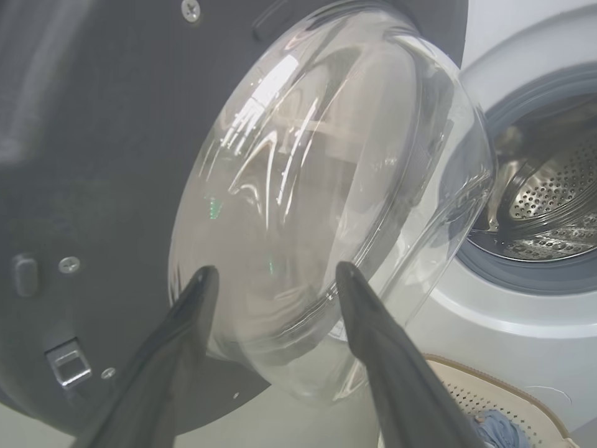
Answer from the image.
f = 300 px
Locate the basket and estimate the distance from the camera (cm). column 500, row 386, 55.3 centimeters
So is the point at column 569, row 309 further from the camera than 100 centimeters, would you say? No
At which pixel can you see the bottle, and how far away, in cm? I can't find the bottle in this picture.
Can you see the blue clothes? Yes
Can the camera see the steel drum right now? Yes
